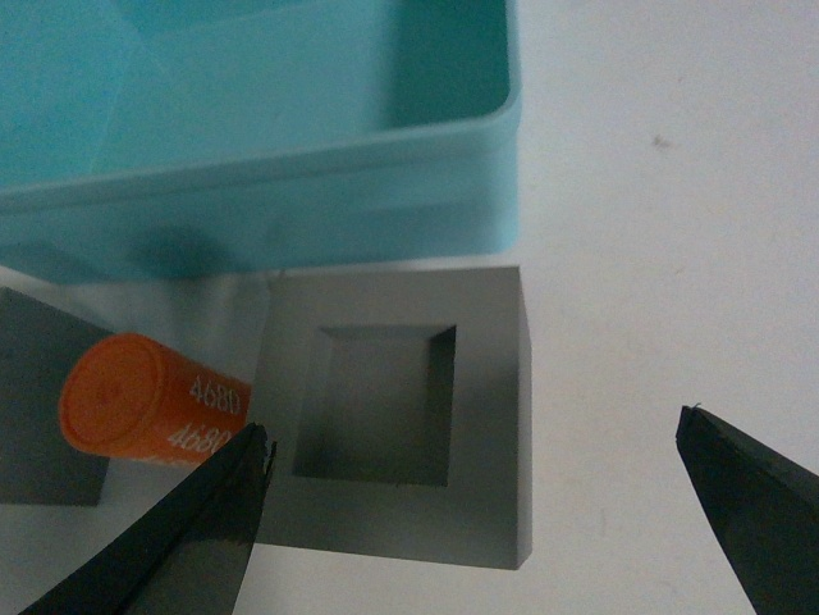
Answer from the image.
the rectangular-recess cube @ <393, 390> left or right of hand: left
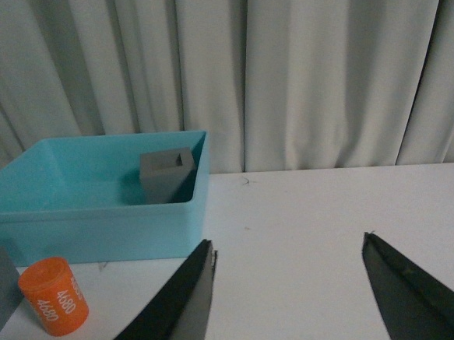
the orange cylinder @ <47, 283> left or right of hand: left
